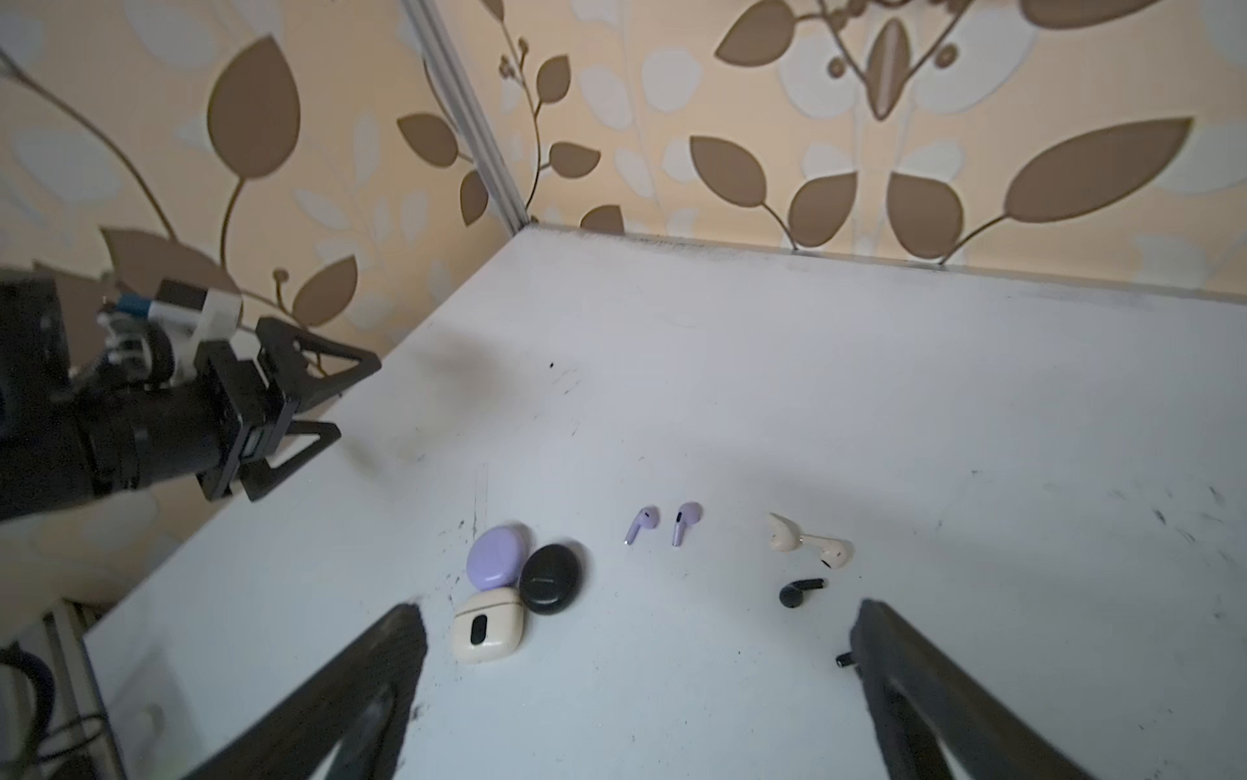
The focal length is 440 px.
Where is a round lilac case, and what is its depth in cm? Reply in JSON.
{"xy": [495, 556], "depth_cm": 35.6}
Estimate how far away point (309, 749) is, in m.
0.063
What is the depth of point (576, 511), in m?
0.387
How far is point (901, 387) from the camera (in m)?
0.386
